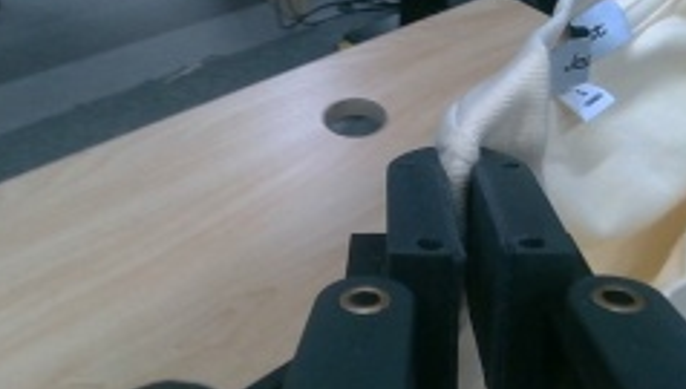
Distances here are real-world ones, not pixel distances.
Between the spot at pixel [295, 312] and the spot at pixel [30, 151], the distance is 46.1 inches.
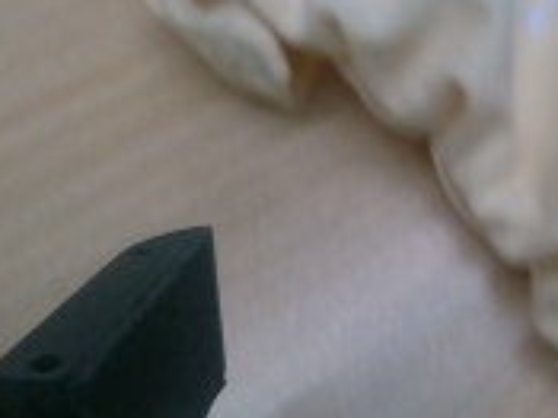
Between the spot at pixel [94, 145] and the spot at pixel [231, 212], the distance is 1.5 inches.
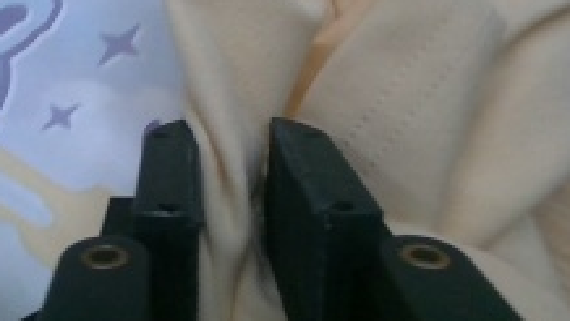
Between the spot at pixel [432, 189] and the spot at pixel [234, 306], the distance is 1.5 inches.
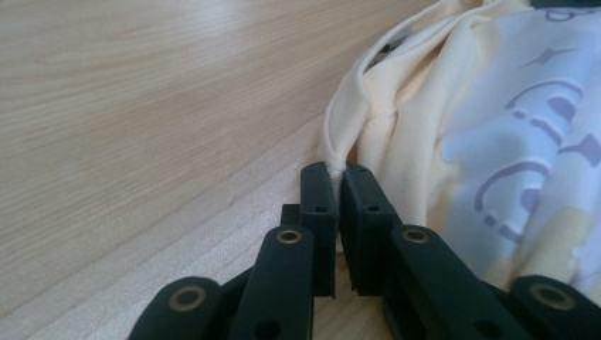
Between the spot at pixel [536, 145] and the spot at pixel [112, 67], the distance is 7.2 inches.
